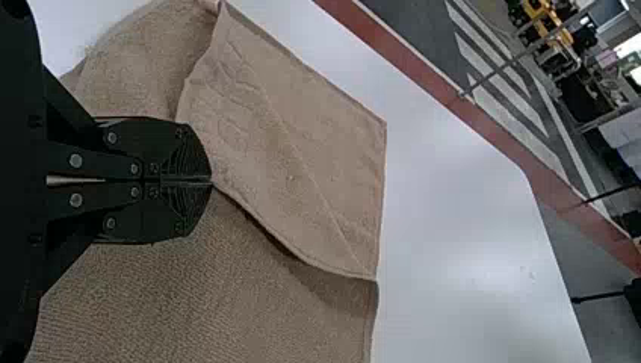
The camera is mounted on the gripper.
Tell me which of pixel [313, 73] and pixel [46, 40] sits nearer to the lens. pixel [46, 40]
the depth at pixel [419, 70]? 303.6cm
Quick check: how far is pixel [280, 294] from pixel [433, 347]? 20.1cm
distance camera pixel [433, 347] 35.9cm
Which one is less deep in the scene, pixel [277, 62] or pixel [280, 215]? pixel [280, 215]
